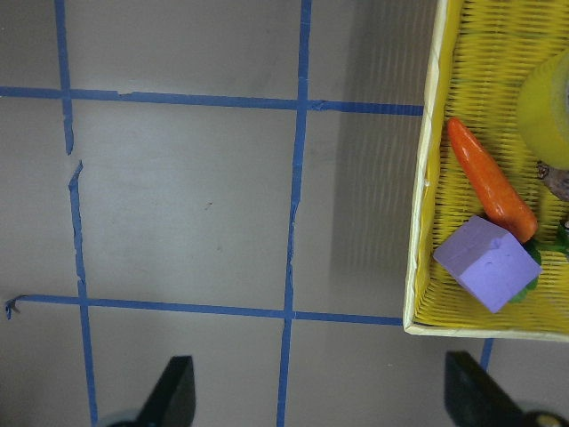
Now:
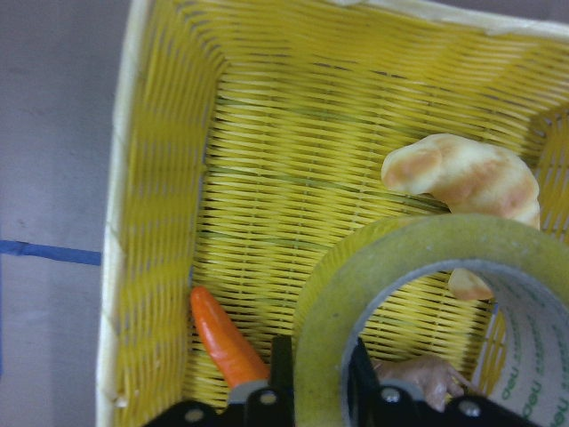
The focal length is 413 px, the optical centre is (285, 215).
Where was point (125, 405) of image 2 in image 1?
[427, 185]
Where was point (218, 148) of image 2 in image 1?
[467, 17]
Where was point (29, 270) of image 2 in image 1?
[326, 121]
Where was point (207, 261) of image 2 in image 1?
[455, 101]
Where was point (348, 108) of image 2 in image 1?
out of view
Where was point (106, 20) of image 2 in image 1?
out of view
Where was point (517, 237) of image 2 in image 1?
out of view
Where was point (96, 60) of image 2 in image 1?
out of view
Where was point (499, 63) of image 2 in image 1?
out of view
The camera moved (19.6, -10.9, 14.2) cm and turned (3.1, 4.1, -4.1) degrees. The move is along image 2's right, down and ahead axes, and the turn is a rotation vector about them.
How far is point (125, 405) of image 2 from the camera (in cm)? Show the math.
Same point in image 1: (427, 185)
Lens distortion: small
Without the rotation = (427, 185) rotated by (-3.1, -4.1, 4.1) degrees = (395, 217)
Disparity in x = 395 - 125 = 270 px
Pixels from centre = 395 - 285 = 110 px
Depth = (focal length * move right - pixels from centre * move ahead) / disparity = (413 * 19.6 - 110 * 14.2) / 270 = (8094.8 - 1562) / 270 = 6532.8 / 270 = 24.2 cm
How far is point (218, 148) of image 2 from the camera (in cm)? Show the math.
Same point in image 1: (467, 17)
Lens distortion: small
Without the rotation = (467, 17) rotated by (-3.1, -4.1, 4.1) degrees = (441, 61)
Disparity in x = 441 - 218 = 223 px
Pixels from centre = 441 - 285 = 156 px
Depth = (focal length * move right - pixels from centre * move ahead) / disparity = (413 * 19.6 - 156 * 14.2) / 223 = (8094.8 - 2215.2) / 223 = 5879.6 / 223 = 26.4 cm
